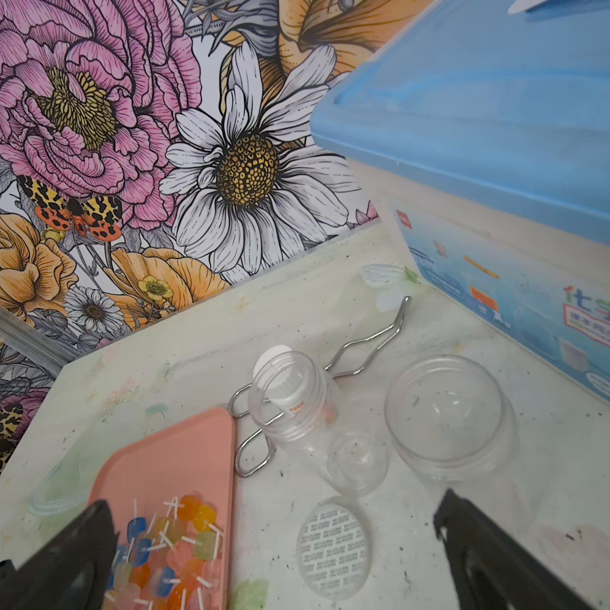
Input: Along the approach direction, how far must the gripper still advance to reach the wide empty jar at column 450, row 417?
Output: 6 cm
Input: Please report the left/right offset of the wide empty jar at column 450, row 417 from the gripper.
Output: right by 8 cm
